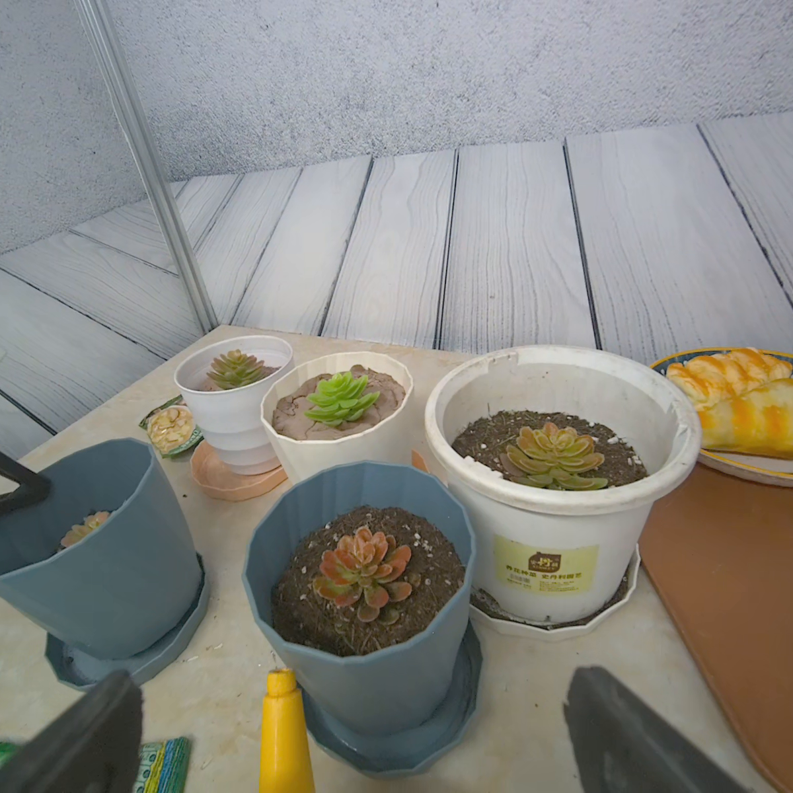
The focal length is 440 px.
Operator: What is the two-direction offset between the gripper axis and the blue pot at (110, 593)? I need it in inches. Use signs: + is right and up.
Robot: -6.8, -5.8
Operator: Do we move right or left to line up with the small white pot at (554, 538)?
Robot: right
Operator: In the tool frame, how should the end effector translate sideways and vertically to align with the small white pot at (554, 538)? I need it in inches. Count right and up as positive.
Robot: 4.6, -3.5
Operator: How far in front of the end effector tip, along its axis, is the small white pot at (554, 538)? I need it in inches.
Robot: 5.8
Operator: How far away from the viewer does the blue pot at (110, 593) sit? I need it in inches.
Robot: 12.1
